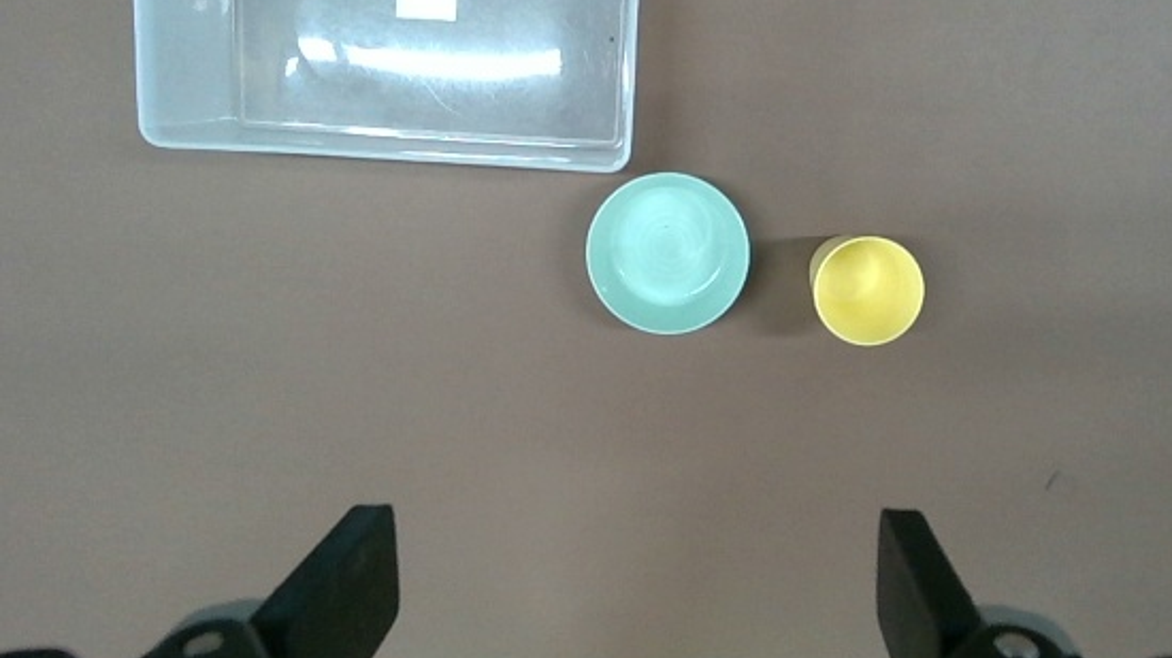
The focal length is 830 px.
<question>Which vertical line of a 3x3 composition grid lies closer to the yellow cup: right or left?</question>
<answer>Right</answer>
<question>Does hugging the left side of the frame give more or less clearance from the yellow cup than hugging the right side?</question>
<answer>More</answer>
